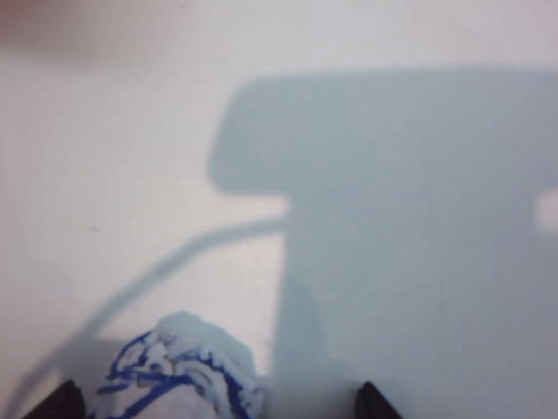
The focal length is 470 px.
Can you measure the spot at (x=227, y=26) to the spot at (x=411, y=327) (centimeters)? Roughly is fine. Answer in JSON. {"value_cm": 8}
What's the distance from my viewpoint to the spot at (x=131, y=366) (centimeters)? Roughly is fine. Answer in JSON. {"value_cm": 9}
I need the actual distance from the spot at (x=99, y=209) to the spot at (x=450, y=101), not the on-screen one. Report lengths in centimeters. Roughly is fine. Answer in JSON. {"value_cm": 9}
Quick one: depth of the spot at (x=227, y=26) (centimeters)? Roughly is fine. Answer in JSON. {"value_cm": 11}
Can you tell how far the spot at (x=39, y=217) is from the camera (centimeters)? Roughly is fine. Answer in JSON. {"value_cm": 12}
please estimate depth for the spot at (x=450, y=101)
Report lengths in centimeters. Roughly is fine. Answer in JSON. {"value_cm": 10}
How far away from the viewer does the spot at (x=99, y=209) sit (centimeters)? Roughly is fine. Answer in JSON. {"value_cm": 12}
From this vantage point, how far off is the spot at (x=505, y=344) (centimeters)? Roughly is fine. Answer in JSON. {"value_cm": 10}
